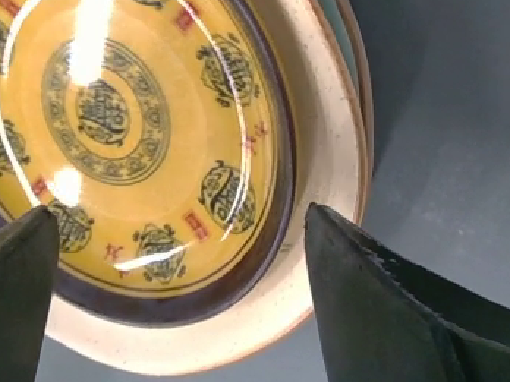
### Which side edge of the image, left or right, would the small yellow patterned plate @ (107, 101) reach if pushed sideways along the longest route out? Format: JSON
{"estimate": "right"}

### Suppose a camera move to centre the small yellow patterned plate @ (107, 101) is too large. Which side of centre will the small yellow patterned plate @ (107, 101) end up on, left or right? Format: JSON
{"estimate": "right"}

